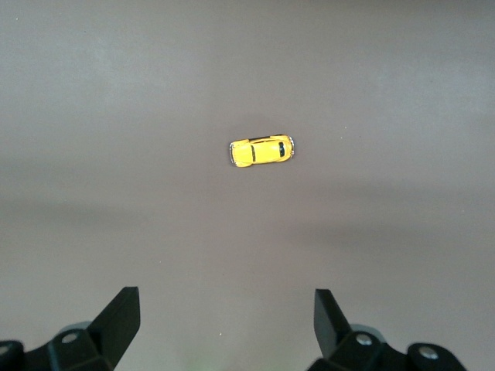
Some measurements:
<question>How long does the yellow car measure from end to end? [inches] Roughly is fine. Number only.</question>
<answer>4</answer>
<question>How far away does the yellow car sit from the point where this was shot? [inches] Roughly is fine. Number only.</question>
<answer>20</answer>
